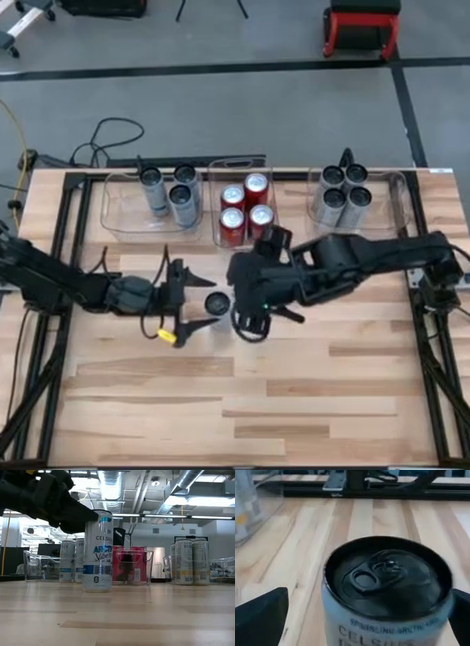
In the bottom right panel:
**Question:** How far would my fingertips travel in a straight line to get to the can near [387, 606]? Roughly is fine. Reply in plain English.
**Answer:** The distance from the fingertips to the can near [387, 606] is 0.03 m.

